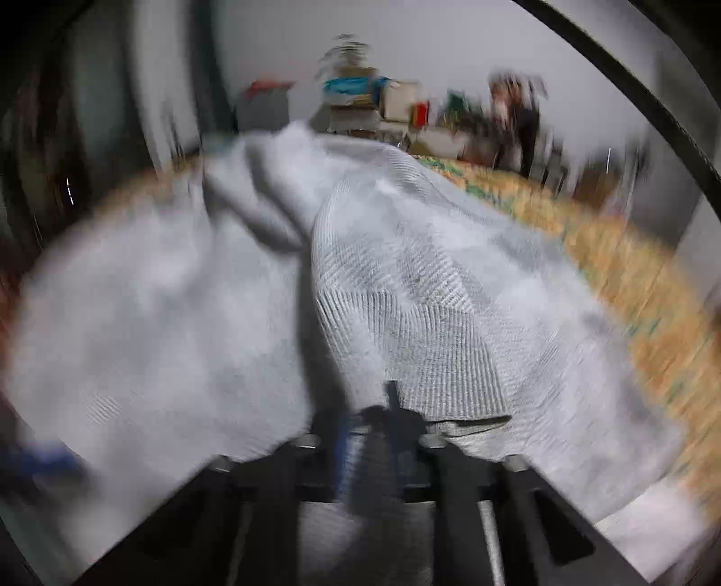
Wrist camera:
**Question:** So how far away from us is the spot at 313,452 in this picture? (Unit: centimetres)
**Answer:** ~7.5 centimetres

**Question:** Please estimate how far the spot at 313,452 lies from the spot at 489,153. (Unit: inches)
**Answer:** ~89.1 inches

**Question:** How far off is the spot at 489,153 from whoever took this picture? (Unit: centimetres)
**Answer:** ~168.9 centimetres

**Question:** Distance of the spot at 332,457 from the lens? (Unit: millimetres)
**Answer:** ~76 millimetres

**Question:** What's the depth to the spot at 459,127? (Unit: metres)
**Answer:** ~1.753 metres

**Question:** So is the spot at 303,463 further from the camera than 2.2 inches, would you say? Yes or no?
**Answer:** yes

